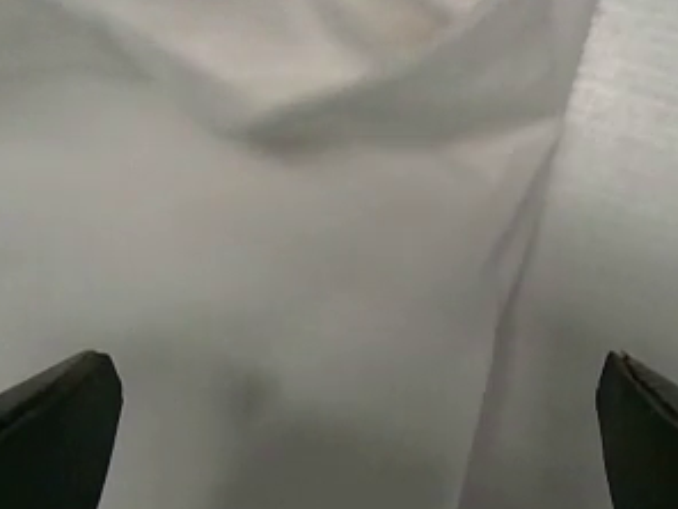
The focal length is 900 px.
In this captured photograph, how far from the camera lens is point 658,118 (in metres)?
0.194

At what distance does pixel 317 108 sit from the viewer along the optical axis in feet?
0.681

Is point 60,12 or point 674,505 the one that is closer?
point 674,505

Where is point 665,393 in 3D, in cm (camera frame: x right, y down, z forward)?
(4.5, 1.9, 12.1)

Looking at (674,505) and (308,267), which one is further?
(308,267)

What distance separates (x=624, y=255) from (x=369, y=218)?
5.8 cm

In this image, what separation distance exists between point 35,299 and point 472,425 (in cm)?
11.1

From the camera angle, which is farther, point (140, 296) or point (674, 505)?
point (140, 296)

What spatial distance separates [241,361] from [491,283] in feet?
0.204

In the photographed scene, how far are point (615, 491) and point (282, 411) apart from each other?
0.096m

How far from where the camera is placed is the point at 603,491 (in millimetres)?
203

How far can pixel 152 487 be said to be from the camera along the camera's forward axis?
22.3 centimetres

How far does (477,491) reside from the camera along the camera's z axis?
0.208 m

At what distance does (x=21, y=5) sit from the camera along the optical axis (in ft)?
0.717

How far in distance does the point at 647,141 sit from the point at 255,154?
8.9 cm

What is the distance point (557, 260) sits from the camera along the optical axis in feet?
0.657

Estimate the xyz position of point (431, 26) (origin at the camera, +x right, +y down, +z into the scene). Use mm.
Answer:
(21, -51, 202)

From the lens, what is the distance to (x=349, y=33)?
20.5 centimetres

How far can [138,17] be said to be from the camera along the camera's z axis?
21.4 centimetres

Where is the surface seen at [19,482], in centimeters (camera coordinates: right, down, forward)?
(-4.0, 2.8, 11.3)

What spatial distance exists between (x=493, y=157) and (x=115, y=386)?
0.318 ft
